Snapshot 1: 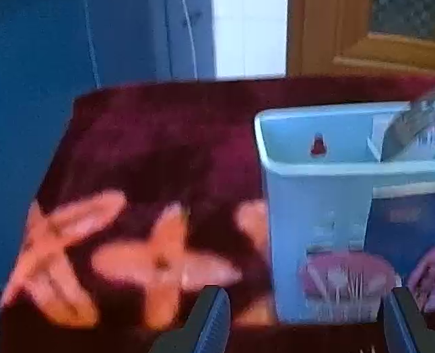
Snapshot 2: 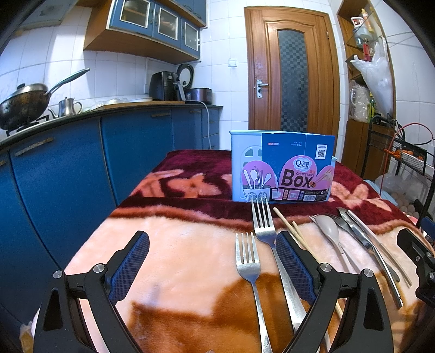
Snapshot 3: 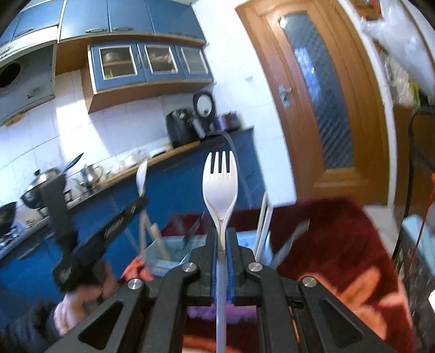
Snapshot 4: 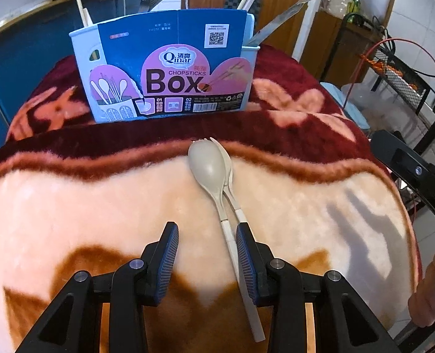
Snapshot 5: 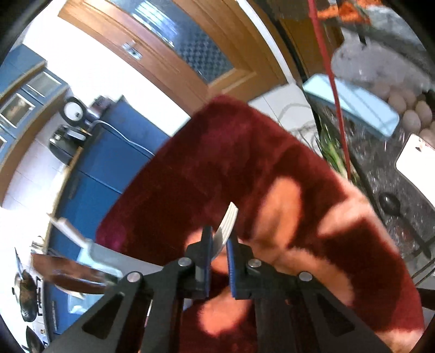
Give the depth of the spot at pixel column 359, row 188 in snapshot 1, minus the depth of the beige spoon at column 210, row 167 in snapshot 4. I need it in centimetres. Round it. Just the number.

3

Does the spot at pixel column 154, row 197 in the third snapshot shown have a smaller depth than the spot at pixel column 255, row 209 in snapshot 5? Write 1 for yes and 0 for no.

0

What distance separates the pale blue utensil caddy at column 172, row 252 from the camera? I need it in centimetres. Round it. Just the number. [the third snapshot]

28

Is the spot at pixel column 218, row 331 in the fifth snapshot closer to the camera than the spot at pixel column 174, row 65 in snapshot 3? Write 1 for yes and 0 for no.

1

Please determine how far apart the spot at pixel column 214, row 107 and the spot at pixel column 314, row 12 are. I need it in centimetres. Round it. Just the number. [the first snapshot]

112

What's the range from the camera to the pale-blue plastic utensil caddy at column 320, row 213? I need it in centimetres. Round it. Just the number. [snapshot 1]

19

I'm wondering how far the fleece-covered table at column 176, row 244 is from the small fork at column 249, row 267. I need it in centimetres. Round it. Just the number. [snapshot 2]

8

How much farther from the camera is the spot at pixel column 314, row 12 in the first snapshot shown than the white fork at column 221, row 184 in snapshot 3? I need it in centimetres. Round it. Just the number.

125

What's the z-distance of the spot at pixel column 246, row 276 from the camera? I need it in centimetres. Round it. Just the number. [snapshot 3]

7

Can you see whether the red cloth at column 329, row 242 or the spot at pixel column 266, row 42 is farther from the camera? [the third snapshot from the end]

spot at pixel column 266, row 42

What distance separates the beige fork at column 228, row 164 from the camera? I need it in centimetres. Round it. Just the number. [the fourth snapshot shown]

16

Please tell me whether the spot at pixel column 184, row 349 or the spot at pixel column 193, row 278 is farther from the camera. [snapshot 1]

spot at pixel column 193, row 278

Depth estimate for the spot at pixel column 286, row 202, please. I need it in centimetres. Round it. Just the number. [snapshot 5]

15

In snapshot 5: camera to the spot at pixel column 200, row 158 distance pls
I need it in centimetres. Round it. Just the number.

24

